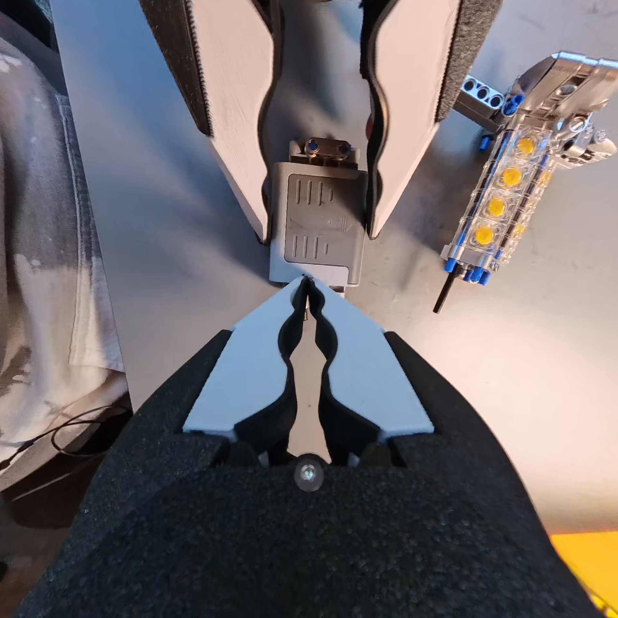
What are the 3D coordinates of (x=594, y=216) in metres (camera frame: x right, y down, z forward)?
(0.212, -0.068, 0.192)

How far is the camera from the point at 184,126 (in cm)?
15.5

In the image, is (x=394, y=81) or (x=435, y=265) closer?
(x=394, y=81)

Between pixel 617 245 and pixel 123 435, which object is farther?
pixel 617 245

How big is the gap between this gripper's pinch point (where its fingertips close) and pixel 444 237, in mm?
110

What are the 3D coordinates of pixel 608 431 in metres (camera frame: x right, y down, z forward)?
(0.282, 0.115, 0.245)

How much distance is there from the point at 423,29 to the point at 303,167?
0.071 metres

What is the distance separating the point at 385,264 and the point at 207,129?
5.28 inches

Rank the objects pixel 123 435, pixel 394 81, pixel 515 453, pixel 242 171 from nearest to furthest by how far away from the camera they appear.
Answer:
pixel 123 435 → pixel 394 81 → pixel 242 171 → pixel 515 453

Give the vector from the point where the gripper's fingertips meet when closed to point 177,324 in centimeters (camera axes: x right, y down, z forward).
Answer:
(-9.4, 2.5, 3.2)

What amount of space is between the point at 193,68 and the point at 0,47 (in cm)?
17.8

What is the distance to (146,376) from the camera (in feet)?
0.630

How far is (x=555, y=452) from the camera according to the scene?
9.66 inches

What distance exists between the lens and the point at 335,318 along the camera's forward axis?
0.104 metres

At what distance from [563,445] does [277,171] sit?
344mm

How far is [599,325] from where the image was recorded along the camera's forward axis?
21.6cm

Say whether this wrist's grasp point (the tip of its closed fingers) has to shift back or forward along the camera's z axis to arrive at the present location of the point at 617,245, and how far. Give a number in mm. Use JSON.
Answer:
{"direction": "forward", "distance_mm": 47}

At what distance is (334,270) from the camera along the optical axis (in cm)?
15.2

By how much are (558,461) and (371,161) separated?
0.328 metres

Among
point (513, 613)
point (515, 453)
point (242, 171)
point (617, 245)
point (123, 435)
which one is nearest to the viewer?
point (513, 613)

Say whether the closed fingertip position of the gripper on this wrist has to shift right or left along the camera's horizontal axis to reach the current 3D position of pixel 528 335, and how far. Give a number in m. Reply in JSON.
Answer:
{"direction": "right", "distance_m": 0.180}

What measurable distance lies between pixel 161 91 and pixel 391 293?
19.1 centimetres

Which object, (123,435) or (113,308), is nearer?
(123,435)

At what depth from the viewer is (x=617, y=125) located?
17.7 cm

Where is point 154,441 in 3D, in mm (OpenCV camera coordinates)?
(-37, 31, 61)

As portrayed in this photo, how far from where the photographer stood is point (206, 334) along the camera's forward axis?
0.188 meters

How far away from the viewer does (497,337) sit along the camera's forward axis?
0.210m
